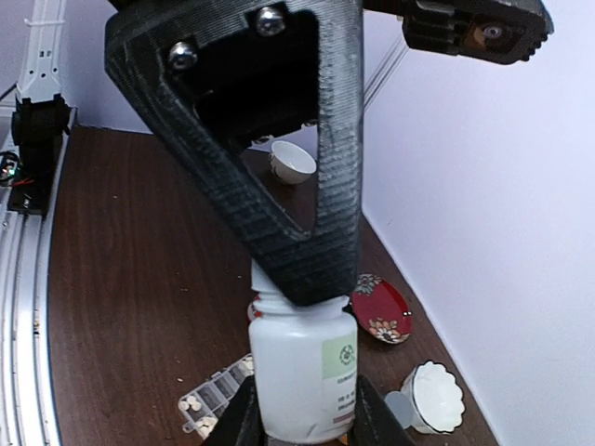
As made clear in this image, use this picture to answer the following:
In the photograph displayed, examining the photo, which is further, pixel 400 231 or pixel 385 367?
pixel 400 231

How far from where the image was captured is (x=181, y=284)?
42.2cm

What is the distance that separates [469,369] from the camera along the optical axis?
58.5 centimetres

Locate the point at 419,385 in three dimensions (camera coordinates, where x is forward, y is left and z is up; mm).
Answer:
(483, -210, -293)

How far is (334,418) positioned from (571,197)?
64.6cm

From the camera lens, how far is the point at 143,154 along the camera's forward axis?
560 millimetres

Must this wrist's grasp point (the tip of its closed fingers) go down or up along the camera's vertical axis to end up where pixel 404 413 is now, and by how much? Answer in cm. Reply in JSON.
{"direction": "down", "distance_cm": 17.8}

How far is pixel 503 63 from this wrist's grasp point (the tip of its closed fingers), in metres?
0.14

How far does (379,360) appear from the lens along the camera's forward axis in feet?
1.65

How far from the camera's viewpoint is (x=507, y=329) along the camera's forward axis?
1.758ft

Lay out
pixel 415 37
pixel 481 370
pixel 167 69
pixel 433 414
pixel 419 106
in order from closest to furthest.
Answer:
pixel 167 69, pixel 415 37, pixel 433 414, pixel 481 370, pixel 419 106

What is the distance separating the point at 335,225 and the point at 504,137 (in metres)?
0.68

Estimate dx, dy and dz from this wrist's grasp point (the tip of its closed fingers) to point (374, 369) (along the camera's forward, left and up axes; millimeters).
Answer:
(390, -120, -196)

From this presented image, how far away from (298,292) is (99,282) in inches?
15.59

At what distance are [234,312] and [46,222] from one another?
315 mm

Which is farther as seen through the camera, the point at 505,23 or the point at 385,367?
the point at 385,367

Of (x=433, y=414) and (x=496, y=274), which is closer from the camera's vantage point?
(x=433, y=414)

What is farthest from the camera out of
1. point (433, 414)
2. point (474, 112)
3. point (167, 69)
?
point (474, 112)

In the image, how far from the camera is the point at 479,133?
0.61 m

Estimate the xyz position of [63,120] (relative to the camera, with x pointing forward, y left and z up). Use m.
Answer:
(0.353, 0.347, 0.146)

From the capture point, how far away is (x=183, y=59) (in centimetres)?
5.9

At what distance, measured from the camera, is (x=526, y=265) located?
1.704ft

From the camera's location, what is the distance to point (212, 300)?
0.43 metres

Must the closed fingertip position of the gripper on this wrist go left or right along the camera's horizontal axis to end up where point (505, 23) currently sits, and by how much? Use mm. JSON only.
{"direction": "right", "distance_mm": 69}

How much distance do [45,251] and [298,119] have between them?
16.50 inches

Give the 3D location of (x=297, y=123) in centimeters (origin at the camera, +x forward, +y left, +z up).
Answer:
(10.9, 0.2, 3.5)

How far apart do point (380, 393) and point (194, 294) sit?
33.4 centimetres
